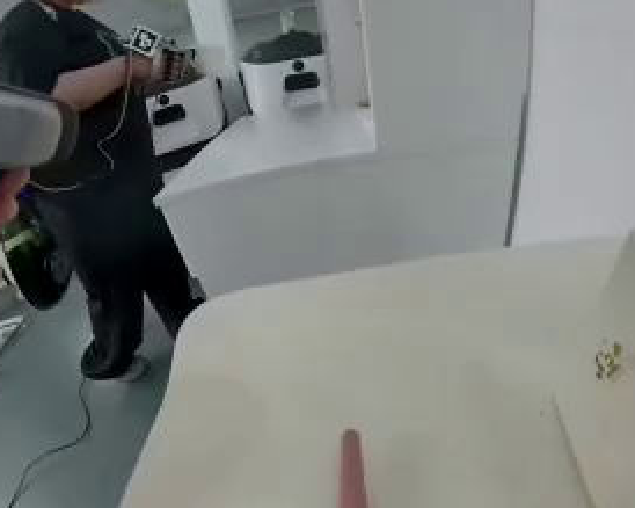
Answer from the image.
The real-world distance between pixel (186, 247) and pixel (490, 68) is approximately 57cm.
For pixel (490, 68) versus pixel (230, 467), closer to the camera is pixel (230, 467).
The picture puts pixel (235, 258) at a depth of 65cm.
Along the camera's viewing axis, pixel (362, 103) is 116cm out.
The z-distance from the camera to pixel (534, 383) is 13cm.
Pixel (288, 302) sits 22cm from the camera.
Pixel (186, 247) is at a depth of 64cm.
